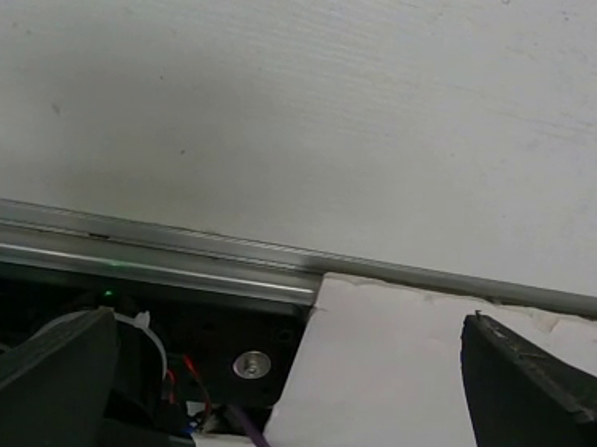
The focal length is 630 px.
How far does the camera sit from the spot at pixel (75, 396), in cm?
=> 12.4 centimeters
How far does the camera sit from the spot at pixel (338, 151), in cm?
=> 28.3 centimeters
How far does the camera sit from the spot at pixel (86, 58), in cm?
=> 24.9 centimeters
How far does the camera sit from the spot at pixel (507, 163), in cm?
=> 29.7 centimeters
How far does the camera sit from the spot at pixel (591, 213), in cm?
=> 31.9 centimeters
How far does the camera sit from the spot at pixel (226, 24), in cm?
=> 24.9 centimeters
